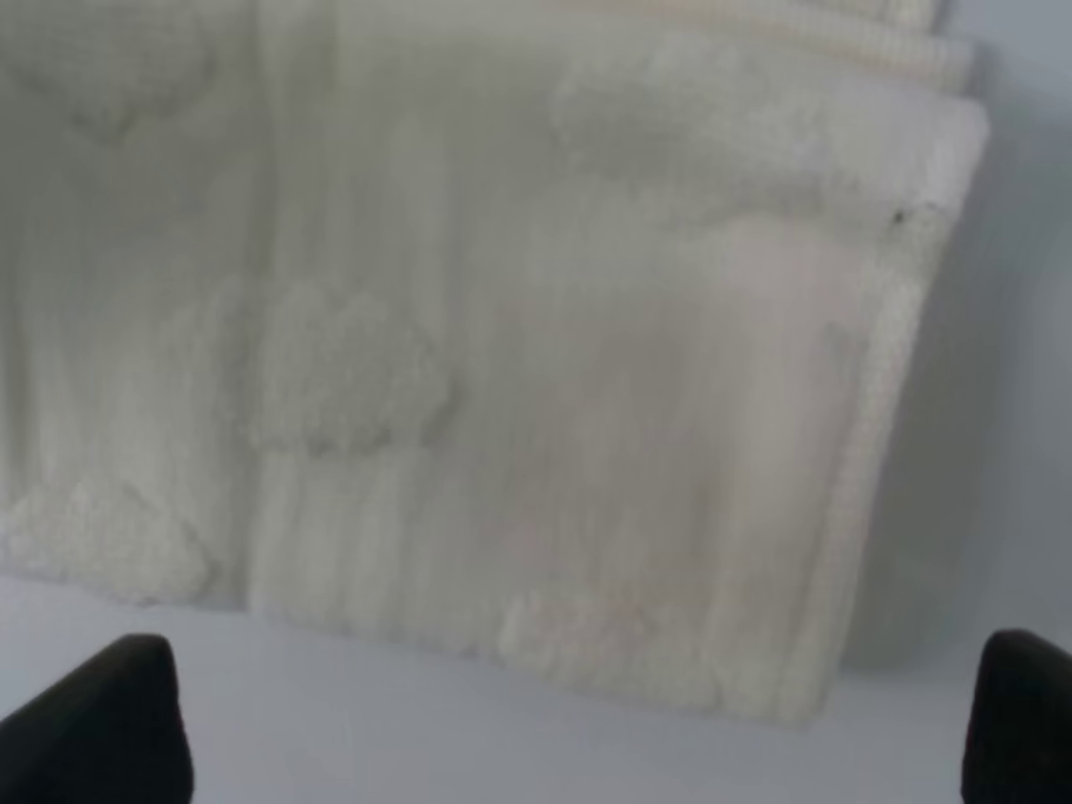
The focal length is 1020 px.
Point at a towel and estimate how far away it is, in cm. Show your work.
Position in the image: (486, 330)
Endpoints: (14, 230), (894, 406)
Apparent span = sqrt((894 - 14)**2 + (406 - 230)**2) = 897 px
True span ~ 15.4 cm
Distance from the camera = focal length * true span / apparent span = 1020 * 15.4 / 897 = 17.5 cm
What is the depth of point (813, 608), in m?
0.168
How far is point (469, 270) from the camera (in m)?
0.171
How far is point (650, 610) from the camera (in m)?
0.178
